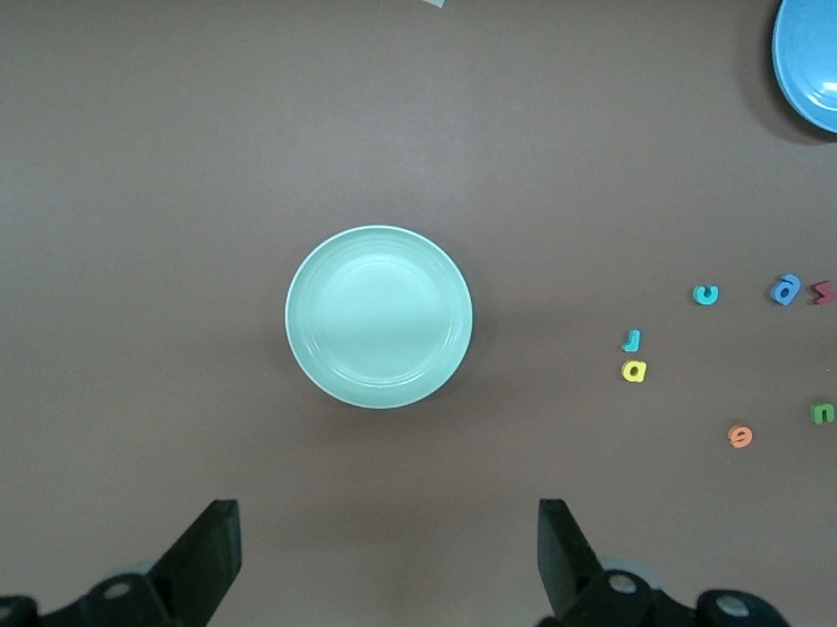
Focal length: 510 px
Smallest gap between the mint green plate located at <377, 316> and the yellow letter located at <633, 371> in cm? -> 18
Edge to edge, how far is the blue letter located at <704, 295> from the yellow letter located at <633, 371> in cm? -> 9
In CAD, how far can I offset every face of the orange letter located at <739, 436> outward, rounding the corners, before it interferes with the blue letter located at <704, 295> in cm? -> 15
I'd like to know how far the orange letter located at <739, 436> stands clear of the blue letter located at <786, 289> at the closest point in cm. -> 15
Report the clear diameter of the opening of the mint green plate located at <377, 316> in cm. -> 19
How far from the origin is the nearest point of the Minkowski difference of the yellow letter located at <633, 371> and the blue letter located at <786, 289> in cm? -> 16
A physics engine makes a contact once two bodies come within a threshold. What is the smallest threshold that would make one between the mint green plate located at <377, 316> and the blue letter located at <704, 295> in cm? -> 25
